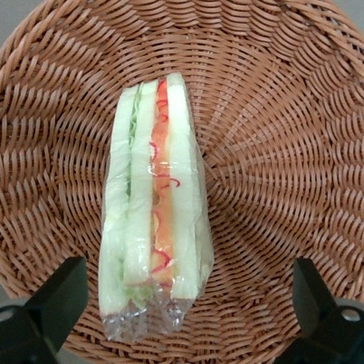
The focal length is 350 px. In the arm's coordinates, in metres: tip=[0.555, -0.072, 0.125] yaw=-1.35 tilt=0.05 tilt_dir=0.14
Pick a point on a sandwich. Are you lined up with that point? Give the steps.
Sandwich: pixel (152, 211)
Where the gripper would land: (194, 255)
Error right in the picture ≈ -0.023 m
Error up in the picture ≈ 0.018 m
Picture right, in the arm's axes = (cos(yaw), sin(yaw)) = (cos(-1.35), sin(-1.35)) = (0.219, -0.976)
Picture up, in the arm's axes = (-sin(yaw), cos(yaw)) = (0.976, 0.219)
Move = error right × picture right + error up × picture up = -0.023 × (0.219, -0.976) + 0.018 × (0.976, 0.219) = (0.013, 0.026) m
Target = tip + move = (0.555, -0.072) + (0.013, 0.026) = (0.568, -0.046) m
Distance to move = √(0.013² + 0.026²) = 0.029 m
Lined up (within 0.02 m)? 0.029 ≥ 0.02, so no
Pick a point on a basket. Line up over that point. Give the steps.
Basket: pixel (306, 110)
Where the gripper would land: (194, 255)
Error right in the picture ≈ 0.080 m
Error up in the picture ≈ 0.069 m
Picture right, in the arm's axes = (cos(yaw), sin(yaw)) = (cos(-1.35), sin(-1.35)) = (0.219, -0.976)
Picture up, in the arm's axes = (-sin(yaw), cos(yaw)) = (0.976, 0.219)
Move = error right × picture right + error up × picture up = 0.080 × (0.219, -0.976) + 0.069 × (0.976, 0.219) = (0.085, -0.063) m
Target = tip + move = (0.555, -0.072) + (0.085, -0.063) = (0.640, -0.135) m
Distance to move = √(0.085² + (-0.063)²) = 0.106 m
Lined up before moving (within 0.02 m)? 0.106 ≥ 0.02, so no
